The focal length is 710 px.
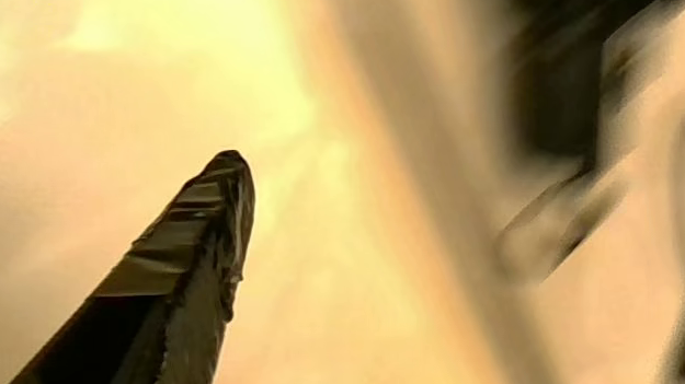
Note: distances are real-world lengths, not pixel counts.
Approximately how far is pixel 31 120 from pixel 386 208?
6.30 inches

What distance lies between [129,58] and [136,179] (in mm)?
50

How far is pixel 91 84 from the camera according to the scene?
0.298 m

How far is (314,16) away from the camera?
0.314m

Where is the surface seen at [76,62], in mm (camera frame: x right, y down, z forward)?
(-103, -50, 295)

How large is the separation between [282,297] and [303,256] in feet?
0.073

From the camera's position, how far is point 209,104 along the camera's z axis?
31.6cm

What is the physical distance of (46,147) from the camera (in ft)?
0.978

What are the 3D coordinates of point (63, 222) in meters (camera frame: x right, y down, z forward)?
(-0.113, 0.013, 0.307)

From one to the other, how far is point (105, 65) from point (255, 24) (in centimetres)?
6.3

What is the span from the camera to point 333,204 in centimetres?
34.8

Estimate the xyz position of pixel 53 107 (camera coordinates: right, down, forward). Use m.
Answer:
(-0.112, -0.033, 0.296)

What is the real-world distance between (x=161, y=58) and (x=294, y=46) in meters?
0.056

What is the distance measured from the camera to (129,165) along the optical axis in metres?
0.310

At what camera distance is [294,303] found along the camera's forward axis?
0.353 meters

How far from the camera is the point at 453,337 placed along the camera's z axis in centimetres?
38.3

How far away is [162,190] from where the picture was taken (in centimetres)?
31.6

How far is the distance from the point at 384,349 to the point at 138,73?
0.185m
